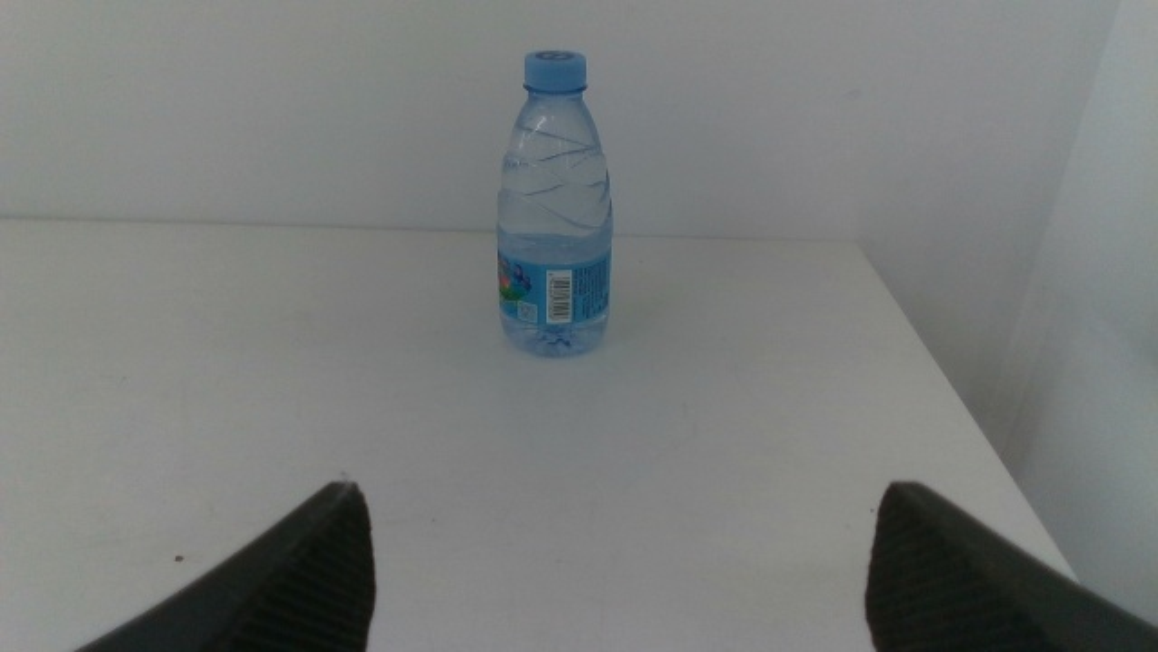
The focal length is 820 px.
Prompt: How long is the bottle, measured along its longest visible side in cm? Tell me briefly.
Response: The estimate for the length of the bottle is 16.6 cm.

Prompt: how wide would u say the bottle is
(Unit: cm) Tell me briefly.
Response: The bottle has a width of 6.2 cm.

